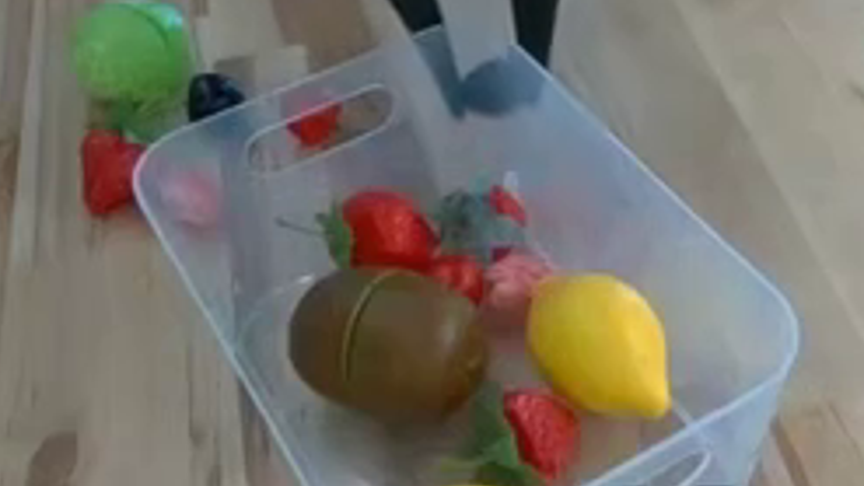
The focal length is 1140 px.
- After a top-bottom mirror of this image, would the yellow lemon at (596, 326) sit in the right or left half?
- right
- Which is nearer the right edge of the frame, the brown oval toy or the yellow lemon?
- the yellow lemon
